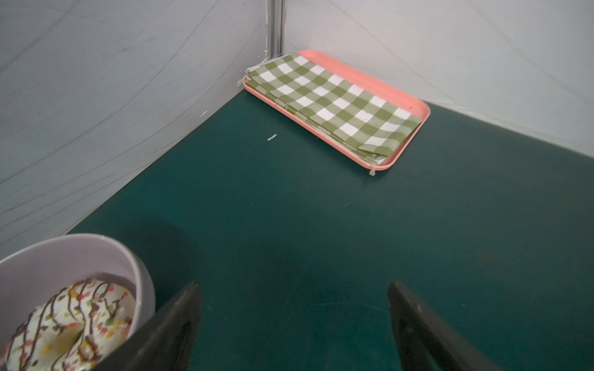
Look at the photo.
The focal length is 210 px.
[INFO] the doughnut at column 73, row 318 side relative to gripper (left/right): left
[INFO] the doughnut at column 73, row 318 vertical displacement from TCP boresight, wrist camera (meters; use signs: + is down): +0.05
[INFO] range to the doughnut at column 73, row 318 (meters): 0.14
